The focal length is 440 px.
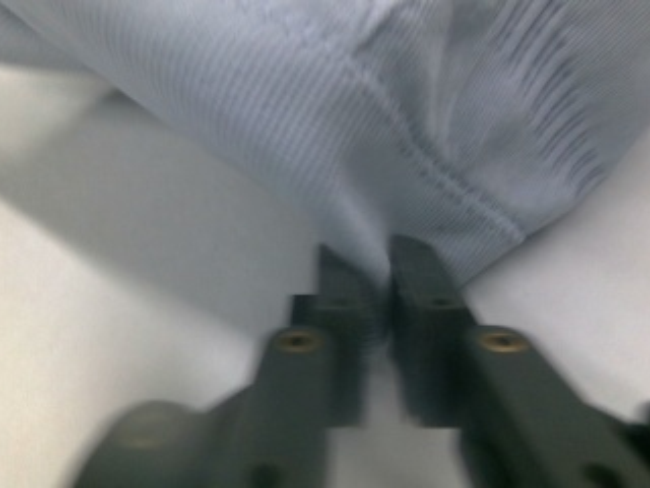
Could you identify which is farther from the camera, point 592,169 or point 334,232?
point 592,169

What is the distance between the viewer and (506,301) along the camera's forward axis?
0.402 ft

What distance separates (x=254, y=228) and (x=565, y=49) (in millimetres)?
93

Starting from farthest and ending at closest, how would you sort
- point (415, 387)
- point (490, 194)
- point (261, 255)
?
point (261, 255)
point (490, 194)
point (415, 387)

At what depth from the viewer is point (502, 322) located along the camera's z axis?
120 millimetres

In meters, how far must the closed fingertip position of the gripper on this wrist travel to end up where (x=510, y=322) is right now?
0.04

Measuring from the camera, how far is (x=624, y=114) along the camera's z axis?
0.11 meters

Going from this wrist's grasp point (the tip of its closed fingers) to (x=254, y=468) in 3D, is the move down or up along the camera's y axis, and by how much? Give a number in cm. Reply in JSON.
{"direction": "down", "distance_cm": 1.7}

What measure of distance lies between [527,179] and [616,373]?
5.5 cm

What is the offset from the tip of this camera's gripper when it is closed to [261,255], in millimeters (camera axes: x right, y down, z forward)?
(-30, -3, 20)

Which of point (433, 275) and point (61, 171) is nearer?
point (433, 275)

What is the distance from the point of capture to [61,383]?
4.41 inches

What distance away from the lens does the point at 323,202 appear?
88 millimetres

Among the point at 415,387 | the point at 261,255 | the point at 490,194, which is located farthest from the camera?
the point at 261,255

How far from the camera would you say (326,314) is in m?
0.08

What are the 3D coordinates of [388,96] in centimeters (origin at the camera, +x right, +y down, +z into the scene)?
(1.2, -2.7, 8.1)

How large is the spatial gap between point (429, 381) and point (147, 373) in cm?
7.4

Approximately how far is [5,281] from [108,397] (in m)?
0.05

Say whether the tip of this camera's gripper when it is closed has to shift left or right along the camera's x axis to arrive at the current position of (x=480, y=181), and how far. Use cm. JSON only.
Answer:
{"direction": "right", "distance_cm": 2.4}

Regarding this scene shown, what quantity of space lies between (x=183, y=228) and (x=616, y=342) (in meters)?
0.13

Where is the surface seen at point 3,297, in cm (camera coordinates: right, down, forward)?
(-9.1, 1.5, 12.6)

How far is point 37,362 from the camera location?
0.12 metres

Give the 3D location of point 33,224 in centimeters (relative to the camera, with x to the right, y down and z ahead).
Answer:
(-9.2, -0.6, 14.0)

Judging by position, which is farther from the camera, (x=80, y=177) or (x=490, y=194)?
(x=80, y=177)

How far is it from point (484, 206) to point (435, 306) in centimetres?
3.7

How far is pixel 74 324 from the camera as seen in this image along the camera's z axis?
4.77 inches

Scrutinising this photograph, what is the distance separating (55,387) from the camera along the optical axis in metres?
0.11
